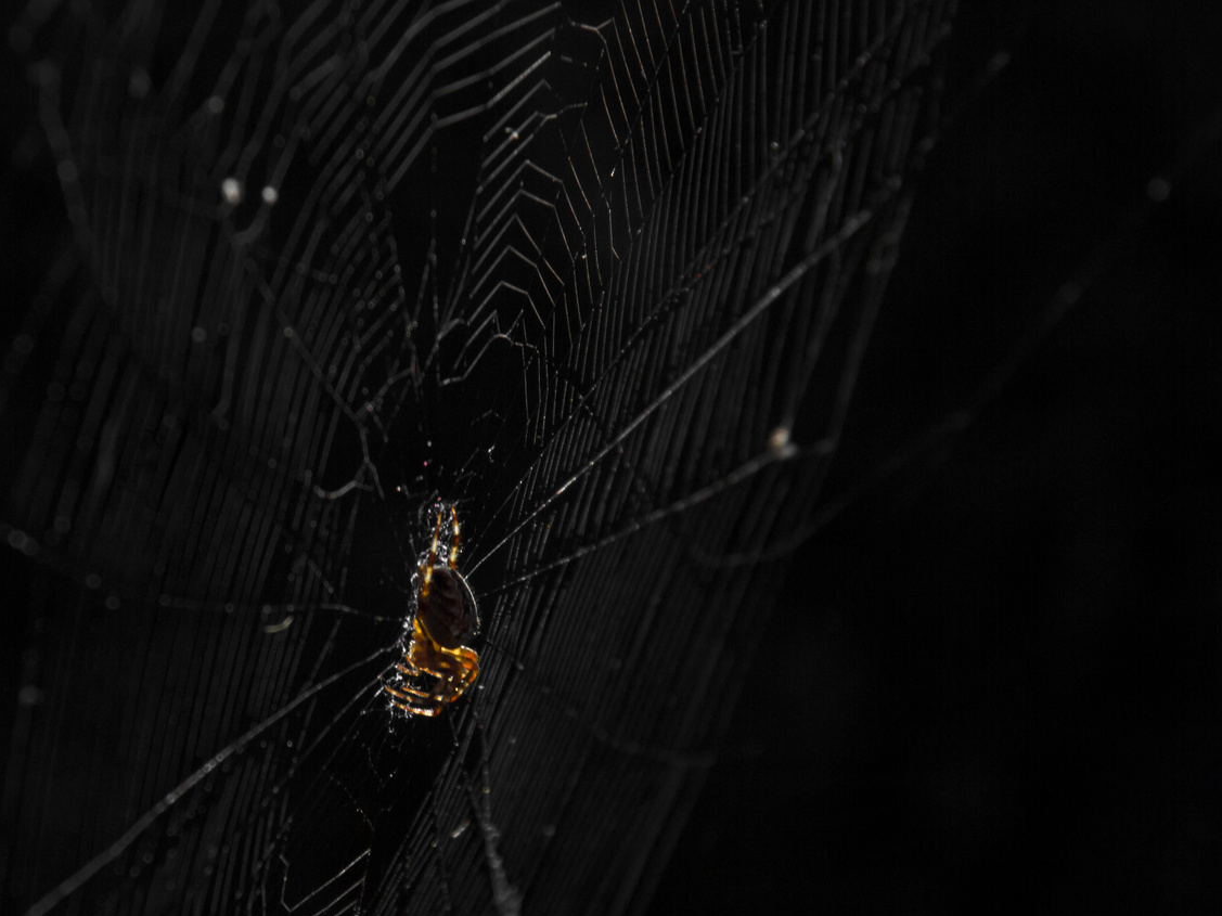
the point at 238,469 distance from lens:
0.15 meters
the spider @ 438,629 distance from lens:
0.15 meters
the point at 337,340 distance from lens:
0.15 meters
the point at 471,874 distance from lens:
0.17 meters
